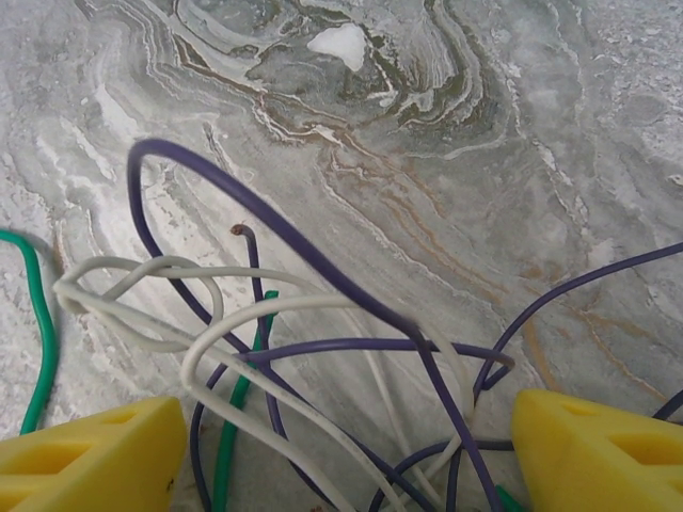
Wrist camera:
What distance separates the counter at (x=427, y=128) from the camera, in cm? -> Around 12.8 centimetres.
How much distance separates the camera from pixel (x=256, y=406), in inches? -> Around 4.0 inches.
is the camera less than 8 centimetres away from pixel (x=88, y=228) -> No.
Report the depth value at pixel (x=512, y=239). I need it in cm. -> 11.3 centimetres from the camera.
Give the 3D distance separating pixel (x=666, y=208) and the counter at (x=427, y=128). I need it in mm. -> About 70 millimetres.
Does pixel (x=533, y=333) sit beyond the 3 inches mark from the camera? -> Yes.
